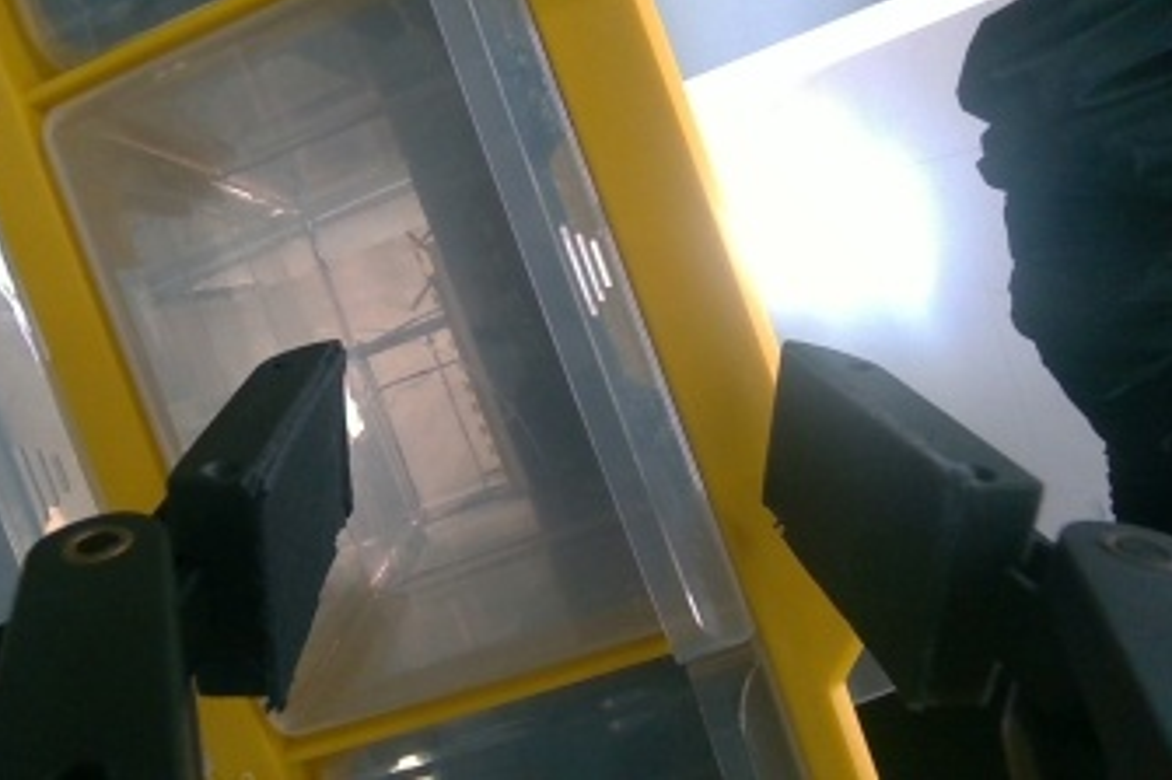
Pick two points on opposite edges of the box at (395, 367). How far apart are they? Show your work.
Real span ≈ 11.7 cm
Opposite edges: (263, 18), (511, 672)
Span in the image = √((511 − 263)² + (672 − 18)²) = 699 px
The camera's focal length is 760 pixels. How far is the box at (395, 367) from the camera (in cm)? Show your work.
Depth = focal length × real span ÷ span in the image = 760 × 11.7 ÷ 699 = 12.7 cm
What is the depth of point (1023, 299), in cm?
135.5
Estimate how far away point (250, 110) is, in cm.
12.9
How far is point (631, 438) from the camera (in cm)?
11.0
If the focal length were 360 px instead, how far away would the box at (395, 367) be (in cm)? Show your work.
Depth = focal length × real span ÷ span in the image = 360 × 11.7 ÷ 699 = 6.0 cm
